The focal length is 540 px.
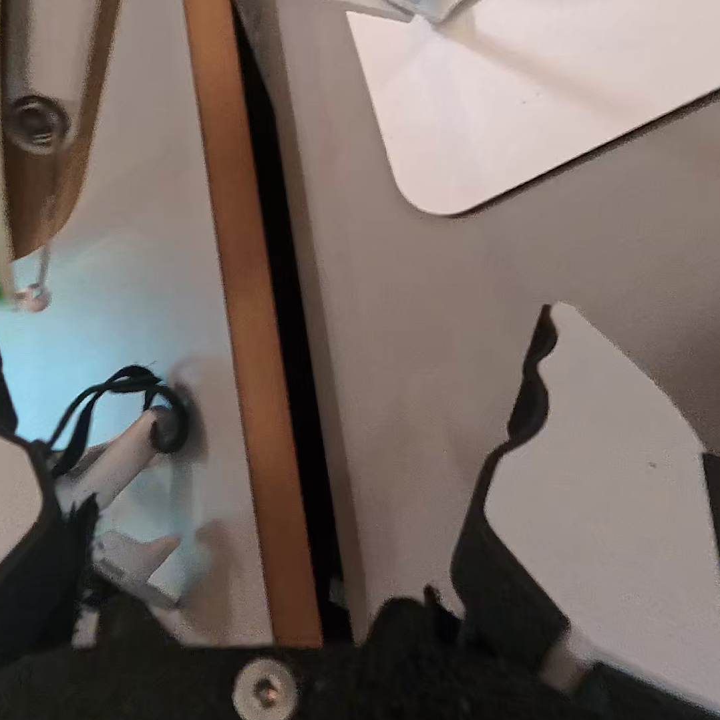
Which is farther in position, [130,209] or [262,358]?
[130,209]

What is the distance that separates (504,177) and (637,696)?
0.18 m

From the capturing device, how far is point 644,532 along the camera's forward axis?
79mm

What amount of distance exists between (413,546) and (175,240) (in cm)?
21.2

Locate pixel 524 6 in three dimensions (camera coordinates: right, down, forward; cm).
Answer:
(5.5, -12.3, 19.2)

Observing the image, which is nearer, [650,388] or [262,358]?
[650,388]

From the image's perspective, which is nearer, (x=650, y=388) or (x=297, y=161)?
(x=650, y=388)

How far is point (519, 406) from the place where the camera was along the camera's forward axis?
0.360 feet

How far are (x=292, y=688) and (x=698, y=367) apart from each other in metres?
0.17

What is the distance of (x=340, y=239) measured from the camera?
0.908 ft

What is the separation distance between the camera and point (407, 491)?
276 millimetres

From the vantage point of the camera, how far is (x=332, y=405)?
11.93 inches

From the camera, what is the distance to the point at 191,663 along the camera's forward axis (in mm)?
52

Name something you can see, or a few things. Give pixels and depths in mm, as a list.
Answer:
- grey table [688,267]: 180 mm

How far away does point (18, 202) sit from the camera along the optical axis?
0.395ft

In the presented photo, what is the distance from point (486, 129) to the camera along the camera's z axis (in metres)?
0.21

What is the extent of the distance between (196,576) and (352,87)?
308 millimetres

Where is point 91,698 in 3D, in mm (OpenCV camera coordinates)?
(-25, 31, 48)
